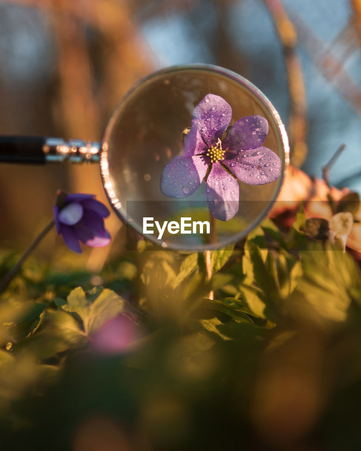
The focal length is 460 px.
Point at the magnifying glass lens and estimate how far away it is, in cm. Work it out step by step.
Location: (162, 142)
Edge pixels: (177, 249), (185, 66)
Apparent span = sqrt((185 - 177)**2 + (249 - 66)**2) = 183 px
True span ~ 6.0 cm
Depth = focal length * true span / apparent span = 460 * 6.0 / 183 = 15.1 cm
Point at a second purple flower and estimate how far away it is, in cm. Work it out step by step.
Location: (220, 158)
Edge pixels: (183, 197), (256, 115)
Apparent span = sqrt((256 - 183)**2 + (197 - 115)**2) = 110 px
True span ~ 3.3 cm
Depth = focal length * true span / apparent span = 460 * 3.3 / 110 = 13.8 cm
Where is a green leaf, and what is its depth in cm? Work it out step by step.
Location: (53, 336)
Edge pixels: (14, 351), (79, 326)
Apparent span = sqrt((79 - 14)**2 + (351 - 326)**2) = 70 px
True span ~ 1.7 cm
Depth = focal length * true span / apparent span = 460 * 1.7 / 70 = 11.2 cm
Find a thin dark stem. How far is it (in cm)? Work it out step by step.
Location: (209, 253)
Edge pixels: (208, 298), (209, 211)
Apparent span = sqrt((209 - 208)**2 + (298 - 211)**2) = 87 px
True span ~ 2.5 cm
Depth = focal length * true span / apparent span = 460 * 2.5 / 87 = 13.2 cm
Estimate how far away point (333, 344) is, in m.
0.084
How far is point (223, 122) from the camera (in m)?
0.138
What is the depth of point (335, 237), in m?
0.139
